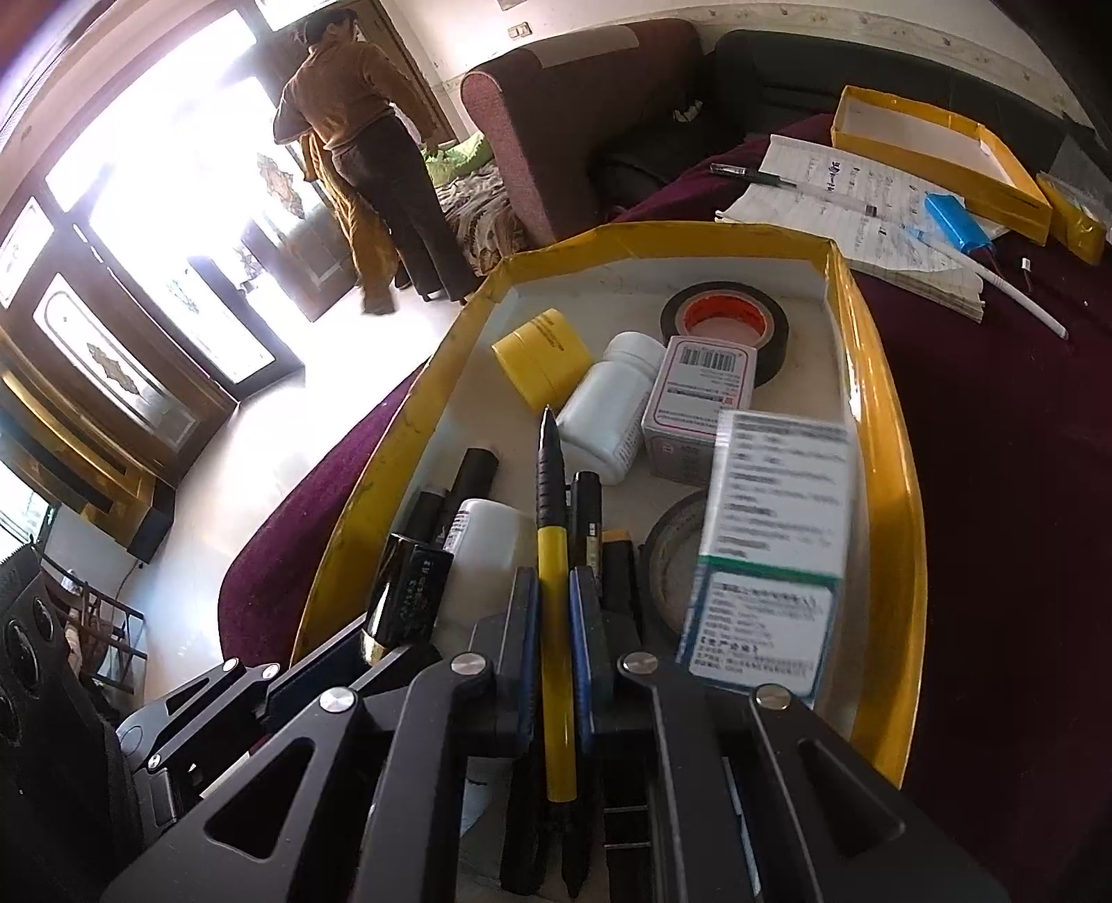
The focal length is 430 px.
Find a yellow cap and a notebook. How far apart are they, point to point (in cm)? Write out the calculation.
Yellow cap: at (543, 355), depth ≈ 17.3 cm
Notebook: at (804, 217), depth ≈ 22.1 cm
Difference across the image ≈ 21.9 cm
Depth difference = 22.1 - 17.3 = 4.8 cm
Total distance = √(difference across the image² + depth difference²) = √(21.9² + 4.8²) = 22.4 cm
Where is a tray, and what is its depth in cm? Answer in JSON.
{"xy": [897, 528], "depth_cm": 9.1}
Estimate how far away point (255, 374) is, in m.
2.215
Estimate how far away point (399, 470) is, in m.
0.178
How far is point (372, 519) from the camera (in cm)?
16.5
